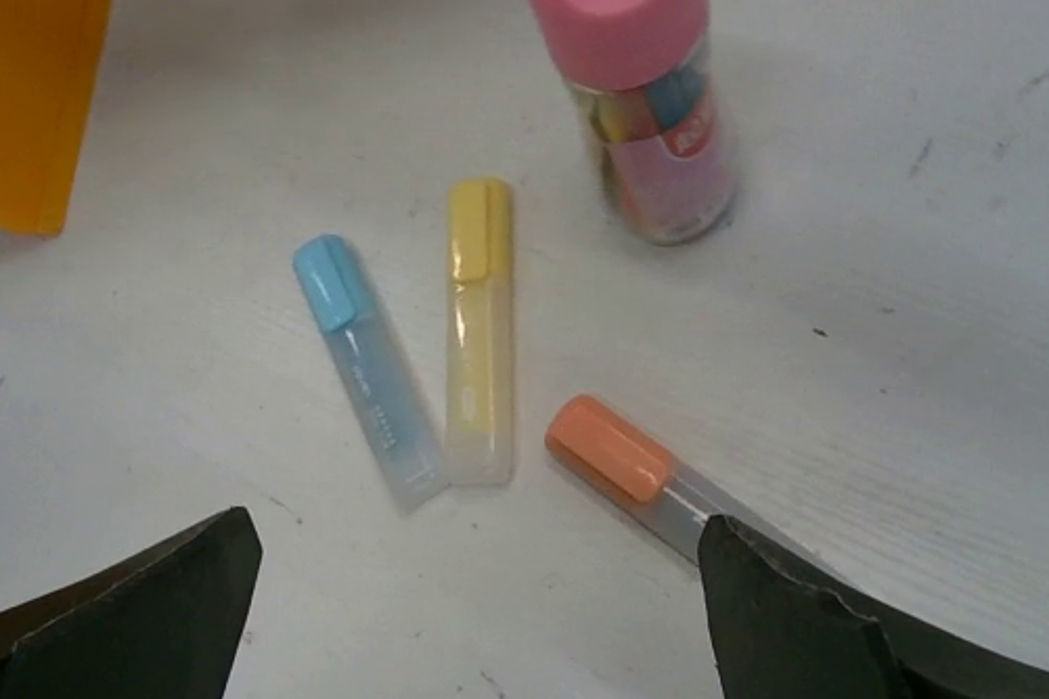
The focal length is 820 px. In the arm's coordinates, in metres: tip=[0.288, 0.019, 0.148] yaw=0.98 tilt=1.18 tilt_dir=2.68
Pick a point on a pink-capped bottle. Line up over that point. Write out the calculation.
Pink-capped bottle: pixel (620, 3)
Spot straight below the gripper: (613, 598)
Offset right in the picture ≈ 0.028 m
Offset up in the picture ≈ 0.120 m
Picture right, in the arm's axes = (cos(yaw), sin(yaw)) = (cos(0.98), sin(0.98)) = (0.557, 0.830)
Picture up, in the arm's axes = (-sin(yaw), cos(yaw)) = (-0.830, 0.557)
Move = offset right × picture right + offset up × picture up = 0.028 × (0.557, 0.830) + 0.120 × (-0.830, 0.557) = (-0.084, 0.090) m
Goal = tip + move = (0.288, 0.019) + (-0.084, 0.090) = (0.204, 0.109) m
Length of the move = √((-0.084)² + 0.090²) = 0.123 m
Lined up already (within 0.02 m)? 0.123 ≥ 0.02, so no
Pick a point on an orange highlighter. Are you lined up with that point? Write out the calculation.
Orange highlighter: pixel (597, 442)
Spot straight below the gripper: (613, 598)
Offset right in the picture ≈ -0.001 m
Offset up in the picture ≈ 0.049 m
Picture right, in the arm's axes = (cos(yaw), sin(yaw)) = (cos(0.98), sin(0.98)) = (0.557, 0.830)
Picture up, in the arm's axes = (-sin(yaw), cos(yaw)) = (-0.830, 0.557)
Move = offset right × picture right + offset up × picture up = -0.001 × (0.557, 0.830) + 0.049 × (-0.830, 0.557) = (-0.041, 0.026) m
Goal = tip + move = (0.288, 0.019) + (-0.041, 0.026) = (0.247, 0.045) m
Length of the move = √((-0.041)² + 0.026²) = 0.049 m
Lined up (within 0.02 m)? 0.049 ≥ 0.02, so no
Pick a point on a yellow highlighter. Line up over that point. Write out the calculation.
Yellow highlighter: pixel (480, 379)
Spot straight below the gripper: (613, 598)
Offset right in the picture ≈ -0.044 m
Offset up in the picture ≈ 0.076 m
Picture right, in the arm's axes = (cos(yaw), sin(yaw)) = (cos(0.98), sin(0.98)) = (0.557, 0.830)
Picture up, in the arm's axes = (-sin(yaw), cos(yaw)) = (-0.830, 0.557)
Move = offset right × picture right + offset up × picture up = -0.044 × (0.557, 0.830) + 0.076 × (-0.830, 0.557) = (-0.088, 0.006) m
Goal = tip + move = (0.288, 0.019) + (-0.088, 0.006) = (0.200, 0.025) m
Length of the move = √((-0.088)² + 0.006²) = 0.088 m
Lined up already (within 0.02 m)? 0.088 ≥ 0.02, so no
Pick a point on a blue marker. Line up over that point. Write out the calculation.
Blue marker: pixel (388, 404)
Spot straight below the gripper: (613, 598)
Offset right in the picture ≈ -0.080 m
Offset up in the picture ≈ 0.071 m
Picture right, in the arm's axes = (cos(yaw), sin(yaw)) = (cos(0.98), sin(0.98)) = (0.557, 0.830)
Picture up, in the arm's axes = (-sin(yaw), cos(yaw)) = (-0.830, 0.557)
Move = offset right × picture right + offset up × picture up = -0.080 × (0.557, 0.830) + 0.071 × (-0.830, 0.557) = (-0.103, -0.027) m
Goal = tip + move = (0.288, 0.019) + (-0.103, -0.027) = (0.185, -0.008) m
Length of the move = √((-0.103)² + (-0.027)²) = 0.106 m
Lined up already (within 0.02 m)? 0.106 ≥ 0.02, so no
